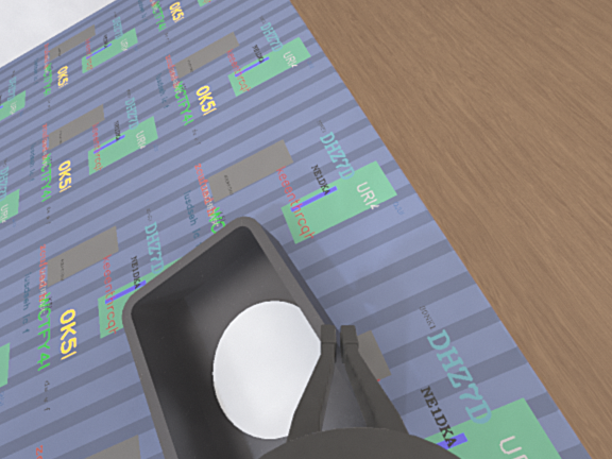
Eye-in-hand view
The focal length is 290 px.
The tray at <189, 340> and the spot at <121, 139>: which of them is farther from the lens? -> The spot at <121, 139>, it's more distant.
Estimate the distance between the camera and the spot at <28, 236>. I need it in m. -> Close to 0.325 m.
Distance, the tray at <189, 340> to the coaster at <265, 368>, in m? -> Just about 0.068 m.
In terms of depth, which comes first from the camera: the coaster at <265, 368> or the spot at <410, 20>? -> It's the coaster at <265, 368>.
